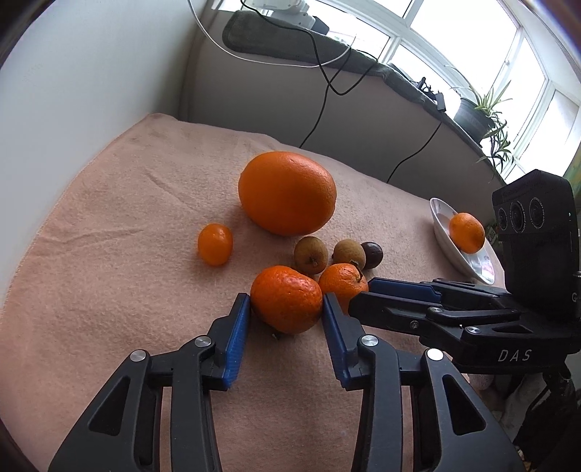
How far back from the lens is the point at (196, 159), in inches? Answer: 8.1 in, roughly.
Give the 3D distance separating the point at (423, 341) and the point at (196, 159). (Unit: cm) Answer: About 24.3 cm, straight-line.
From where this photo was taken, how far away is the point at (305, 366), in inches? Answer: The depth is 4.5 in.
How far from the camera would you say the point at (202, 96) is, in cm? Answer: Roughly 34.1 cm from the viewpoint.
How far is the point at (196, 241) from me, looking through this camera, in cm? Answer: 14.7 cm, roughly.
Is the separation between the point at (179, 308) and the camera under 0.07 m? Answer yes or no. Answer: no
